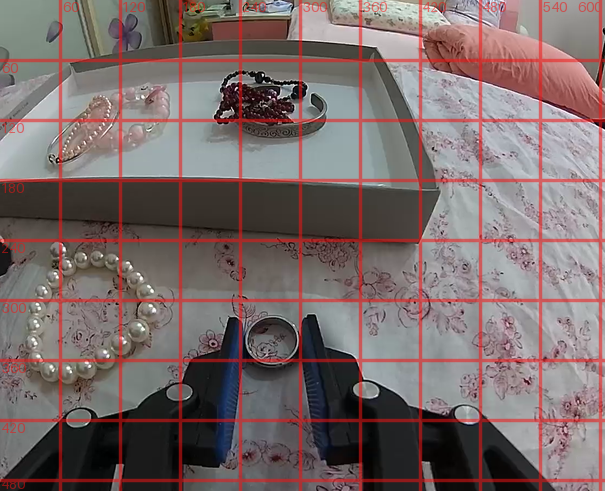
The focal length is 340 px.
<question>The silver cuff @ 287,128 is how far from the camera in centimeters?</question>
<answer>20.7</answer>
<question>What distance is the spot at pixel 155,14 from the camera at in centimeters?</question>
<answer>162.6</answer>
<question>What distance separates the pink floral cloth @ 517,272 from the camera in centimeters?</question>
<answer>15.3</answer>
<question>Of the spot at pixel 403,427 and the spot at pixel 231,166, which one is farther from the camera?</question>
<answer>spot at pixel 231,166</answer>
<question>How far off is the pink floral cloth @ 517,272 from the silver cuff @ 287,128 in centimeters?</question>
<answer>16.3</answer>
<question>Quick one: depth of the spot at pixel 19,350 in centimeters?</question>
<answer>11.0</answer>
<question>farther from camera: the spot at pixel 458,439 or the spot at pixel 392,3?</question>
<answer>spot at pixel 392,3</answer>
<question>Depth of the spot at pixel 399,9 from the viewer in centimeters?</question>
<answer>143.0</answer>
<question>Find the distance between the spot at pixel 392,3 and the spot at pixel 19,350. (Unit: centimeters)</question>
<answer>209.4</answer>
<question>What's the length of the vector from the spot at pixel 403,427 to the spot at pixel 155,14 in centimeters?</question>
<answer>238.8</answer>
